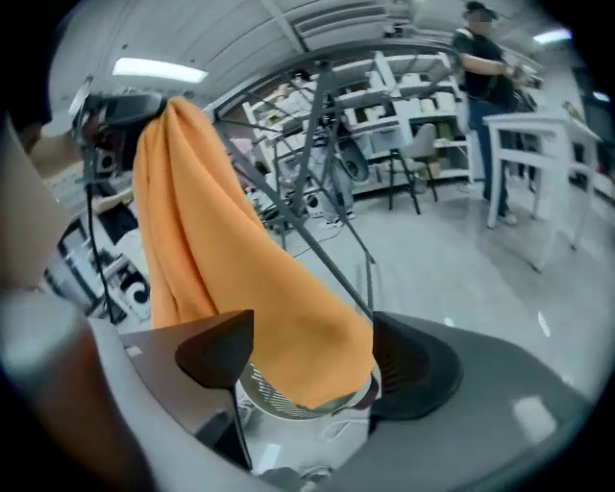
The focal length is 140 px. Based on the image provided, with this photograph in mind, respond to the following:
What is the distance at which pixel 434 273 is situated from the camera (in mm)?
643

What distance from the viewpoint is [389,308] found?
1.969 ft

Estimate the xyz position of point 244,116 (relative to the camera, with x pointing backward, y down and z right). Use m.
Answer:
(-2.188, -2.497, -1.273)

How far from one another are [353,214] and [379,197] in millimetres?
688

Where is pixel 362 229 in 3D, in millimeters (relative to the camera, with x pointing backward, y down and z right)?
(-1315, -132, 502)

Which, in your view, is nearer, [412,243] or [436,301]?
[436,301]

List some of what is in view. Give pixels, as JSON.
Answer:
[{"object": "cloth", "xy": [220, 279]}, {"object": "basket", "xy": [279, 399]}]

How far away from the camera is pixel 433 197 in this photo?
1.38 metres

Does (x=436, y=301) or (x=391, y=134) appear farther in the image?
(x=391, y=134)

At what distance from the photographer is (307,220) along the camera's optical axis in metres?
1.98

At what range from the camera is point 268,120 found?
1.65 metres

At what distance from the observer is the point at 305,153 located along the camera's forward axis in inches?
11.59

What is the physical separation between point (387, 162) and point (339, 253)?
1.42 metres

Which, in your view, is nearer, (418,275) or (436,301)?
(436,301)

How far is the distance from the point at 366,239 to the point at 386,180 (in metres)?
1.22

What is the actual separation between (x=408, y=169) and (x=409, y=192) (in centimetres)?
78.3

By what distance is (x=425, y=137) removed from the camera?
33.50 inches

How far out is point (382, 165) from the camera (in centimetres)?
160.8
